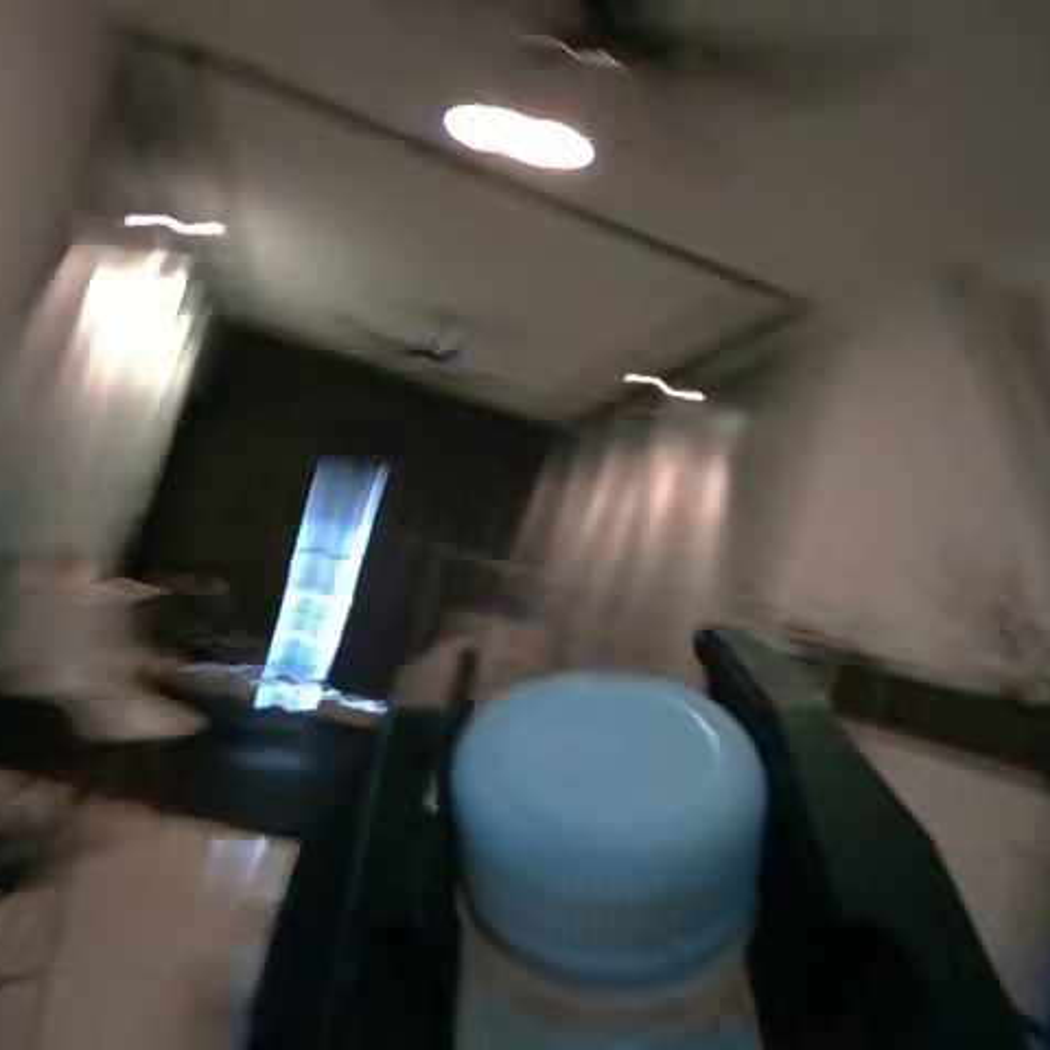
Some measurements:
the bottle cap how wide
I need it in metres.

~0.026 m.

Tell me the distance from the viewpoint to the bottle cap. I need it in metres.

~0.073 m.

